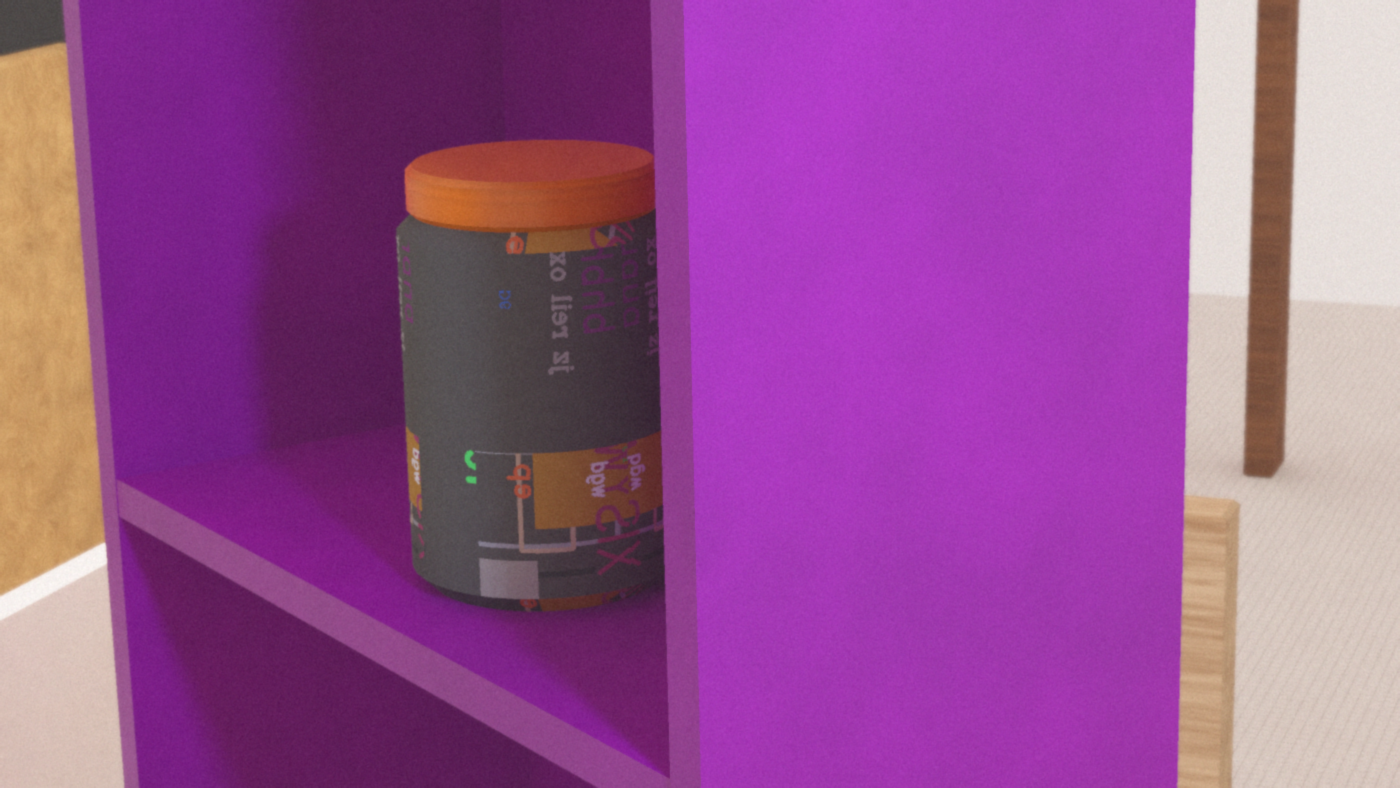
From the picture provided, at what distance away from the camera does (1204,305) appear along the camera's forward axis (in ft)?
17.154

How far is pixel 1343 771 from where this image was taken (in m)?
3.064

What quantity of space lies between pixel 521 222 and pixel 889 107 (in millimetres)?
155

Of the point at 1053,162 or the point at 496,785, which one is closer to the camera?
the point at 1053,162

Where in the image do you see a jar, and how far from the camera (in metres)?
(533, 373), 0.826 metres

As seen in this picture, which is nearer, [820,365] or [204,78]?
[820,365]

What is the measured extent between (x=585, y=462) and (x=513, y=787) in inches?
12.73

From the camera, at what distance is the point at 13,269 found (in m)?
2.667

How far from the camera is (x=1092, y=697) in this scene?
78.4 centimetres

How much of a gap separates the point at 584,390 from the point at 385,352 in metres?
0.237

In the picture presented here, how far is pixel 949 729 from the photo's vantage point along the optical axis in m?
0.755

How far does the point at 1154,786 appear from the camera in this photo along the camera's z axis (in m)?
0.806

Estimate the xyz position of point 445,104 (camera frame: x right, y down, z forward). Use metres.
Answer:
(-0.094, -0.107, 1.046)

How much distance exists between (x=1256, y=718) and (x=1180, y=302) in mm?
2529

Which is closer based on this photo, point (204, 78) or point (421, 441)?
point (421, 441)

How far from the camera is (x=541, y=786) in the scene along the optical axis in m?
1.123

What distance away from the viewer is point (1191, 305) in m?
5.231

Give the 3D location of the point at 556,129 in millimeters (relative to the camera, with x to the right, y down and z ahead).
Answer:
(-53, -97, 1032)
